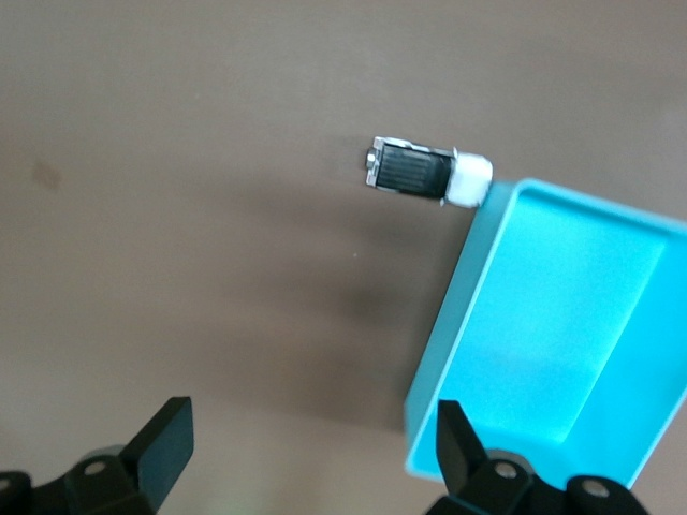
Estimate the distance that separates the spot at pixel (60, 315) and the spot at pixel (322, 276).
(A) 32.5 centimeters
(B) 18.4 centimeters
(A) 32.5 centimeters
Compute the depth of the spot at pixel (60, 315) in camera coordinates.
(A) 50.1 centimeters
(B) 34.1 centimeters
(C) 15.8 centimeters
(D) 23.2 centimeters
(A) 50.1 centimeters
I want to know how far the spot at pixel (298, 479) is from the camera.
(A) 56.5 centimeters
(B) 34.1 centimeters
(A) 56.5 centimeters
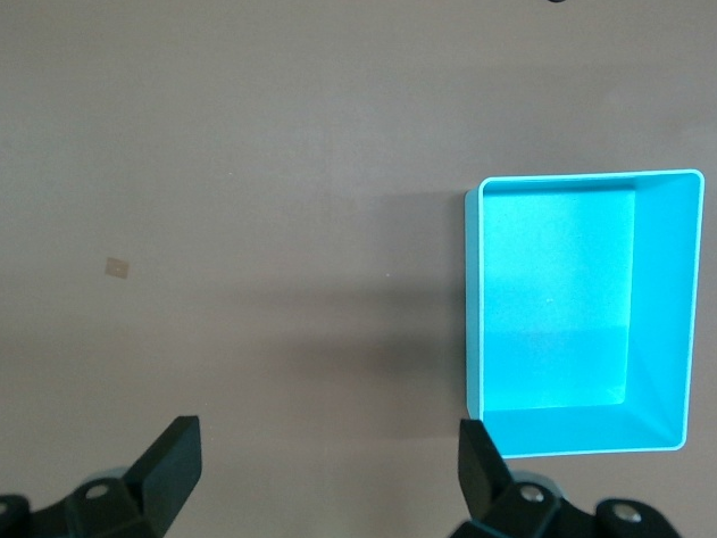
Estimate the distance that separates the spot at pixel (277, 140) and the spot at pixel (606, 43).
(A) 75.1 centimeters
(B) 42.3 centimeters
(B) 42.3 centimeters
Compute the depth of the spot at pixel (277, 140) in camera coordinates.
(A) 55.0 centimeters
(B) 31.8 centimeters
(A) 55.0 centimeters
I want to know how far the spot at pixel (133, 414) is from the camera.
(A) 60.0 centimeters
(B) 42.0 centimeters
(A) 60.0 centimeters
